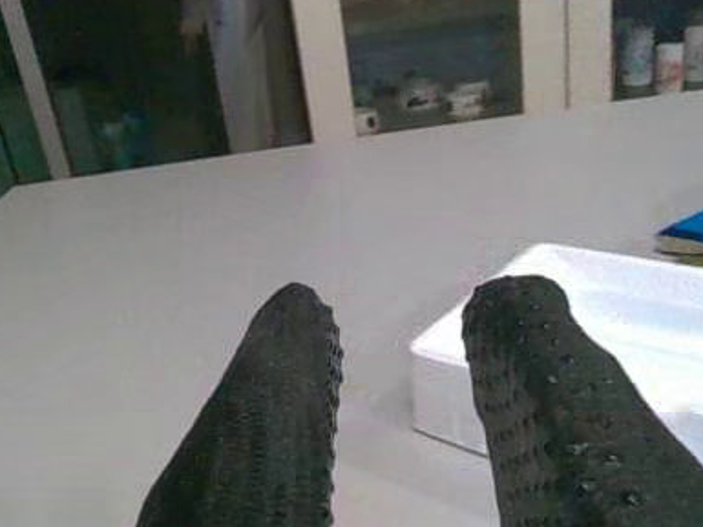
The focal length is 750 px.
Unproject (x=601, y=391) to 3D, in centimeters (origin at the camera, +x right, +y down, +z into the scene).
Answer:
(2.3, 1.2, 6.9)

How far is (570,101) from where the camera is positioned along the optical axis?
1.043m

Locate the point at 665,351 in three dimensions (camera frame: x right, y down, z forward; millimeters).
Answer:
(122, 34, 288)

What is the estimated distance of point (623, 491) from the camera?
0.060 meters

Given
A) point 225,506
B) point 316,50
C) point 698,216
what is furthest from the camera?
point 316,50

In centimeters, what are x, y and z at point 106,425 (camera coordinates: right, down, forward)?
(-9.7, 6.5, 29.4)

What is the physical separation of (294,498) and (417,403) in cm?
19.4

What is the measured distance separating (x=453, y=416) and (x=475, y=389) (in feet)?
0.508

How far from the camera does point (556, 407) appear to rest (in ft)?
0.227

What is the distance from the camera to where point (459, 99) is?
1.052m

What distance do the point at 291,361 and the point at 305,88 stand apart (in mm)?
957

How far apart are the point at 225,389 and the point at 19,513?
0.213 meters

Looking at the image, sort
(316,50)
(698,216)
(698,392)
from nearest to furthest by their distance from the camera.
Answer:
(698,392) < (698,216) < (316,50)

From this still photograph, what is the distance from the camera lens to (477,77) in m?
1.039

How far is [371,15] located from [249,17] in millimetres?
375

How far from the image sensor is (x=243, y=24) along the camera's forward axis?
1.291 meters

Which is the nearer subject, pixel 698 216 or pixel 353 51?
pixel 698 216

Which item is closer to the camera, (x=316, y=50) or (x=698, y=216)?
(x=698, y=216)

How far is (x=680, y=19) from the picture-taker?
3.579 feet

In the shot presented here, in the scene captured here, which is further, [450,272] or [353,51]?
[353,51]

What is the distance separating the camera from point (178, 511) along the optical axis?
63mm

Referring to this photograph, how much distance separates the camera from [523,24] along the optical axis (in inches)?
39.18
